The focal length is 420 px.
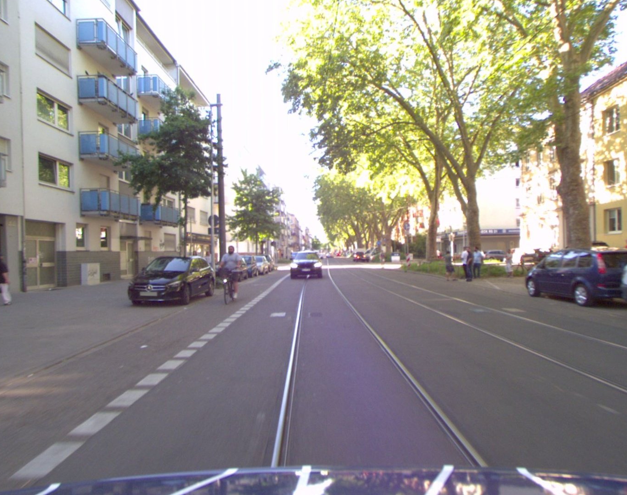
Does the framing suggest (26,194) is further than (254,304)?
Yes

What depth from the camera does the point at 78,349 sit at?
24.7 feet

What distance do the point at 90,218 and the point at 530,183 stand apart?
39.1m

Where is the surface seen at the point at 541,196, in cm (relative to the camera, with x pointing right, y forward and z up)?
(2146, 4022, 476)

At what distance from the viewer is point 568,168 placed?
15.9 metres

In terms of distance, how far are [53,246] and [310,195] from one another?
49837 mm

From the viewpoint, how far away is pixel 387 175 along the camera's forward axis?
37.9 meters

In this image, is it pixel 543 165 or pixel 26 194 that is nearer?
pixel 26 194

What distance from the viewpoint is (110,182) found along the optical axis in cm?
2322

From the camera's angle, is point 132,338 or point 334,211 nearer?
point 132,338

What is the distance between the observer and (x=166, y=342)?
8.24 metres

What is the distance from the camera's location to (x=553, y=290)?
12551 millimetres

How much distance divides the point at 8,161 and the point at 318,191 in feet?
155

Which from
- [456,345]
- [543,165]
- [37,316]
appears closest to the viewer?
[456,345]

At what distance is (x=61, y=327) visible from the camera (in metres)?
9.84

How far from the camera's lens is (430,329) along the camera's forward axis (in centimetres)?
909

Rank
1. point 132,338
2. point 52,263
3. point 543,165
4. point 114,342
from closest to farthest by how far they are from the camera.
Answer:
point 114,342 < point 132,338 < point 52,263 < point 543,165

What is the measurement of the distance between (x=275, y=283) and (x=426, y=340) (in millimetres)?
15593

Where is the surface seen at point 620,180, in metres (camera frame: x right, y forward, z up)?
(21.15, 29.50, 4.57)

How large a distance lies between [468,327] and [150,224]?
2276 cm

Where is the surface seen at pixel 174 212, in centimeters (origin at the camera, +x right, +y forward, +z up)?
(-974, 2906, 235)

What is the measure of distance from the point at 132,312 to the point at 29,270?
845cm

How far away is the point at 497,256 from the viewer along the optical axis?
53913 mm
